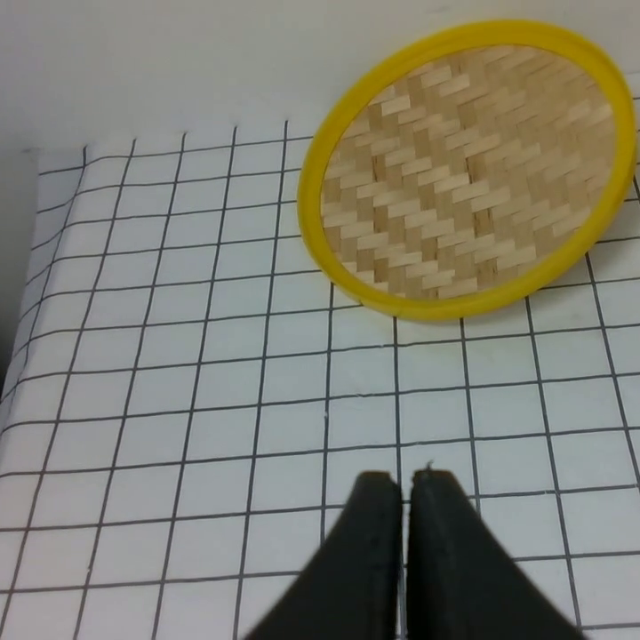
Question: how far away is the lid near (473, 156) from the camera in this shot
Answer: 634 mm or so.

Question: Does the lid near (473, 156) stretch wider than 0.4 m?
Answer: Nope.

